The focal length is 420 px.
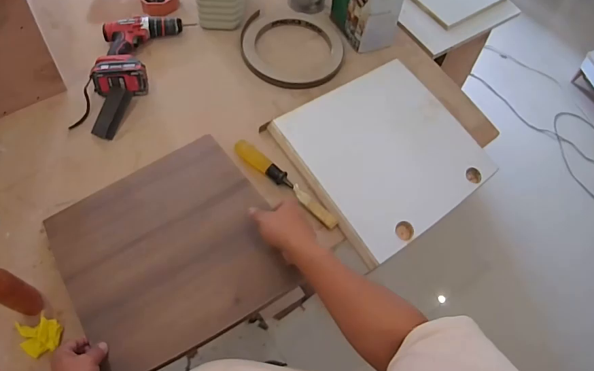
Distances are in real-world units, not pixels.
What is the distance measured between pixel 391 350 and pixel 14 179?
0.752 m

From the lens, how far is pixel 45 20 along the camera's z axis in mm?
906

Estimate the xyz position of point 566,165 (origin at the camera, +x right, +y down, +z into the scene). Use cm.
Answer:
(136.7, -4.9, 178.7)

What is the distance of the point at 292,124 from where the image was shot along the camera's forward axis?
0.814 m

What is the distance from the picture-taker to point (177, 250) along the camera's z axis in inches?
25.02

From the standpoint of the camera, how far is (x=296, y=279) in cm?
64.5

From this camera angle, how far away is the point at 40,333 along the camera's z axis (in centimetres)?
57.9

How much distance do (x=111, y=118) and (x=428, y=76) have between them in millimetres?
709

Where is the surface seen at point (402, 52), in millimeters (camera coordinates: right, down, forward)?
(263, -312, 958)

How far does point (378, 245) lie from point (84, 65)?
75.5cm

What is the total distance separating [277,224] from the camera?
0.597 m

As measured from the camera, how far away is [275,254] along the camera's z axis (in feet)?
2.095

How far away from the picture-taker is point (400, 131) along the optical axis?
815mm

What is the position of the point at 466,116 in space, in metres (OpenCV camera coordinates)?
(0.385, -0.142, 0.876)

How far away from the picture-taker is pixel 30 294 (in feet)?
1.820

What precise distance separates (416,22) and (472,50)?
0.454m
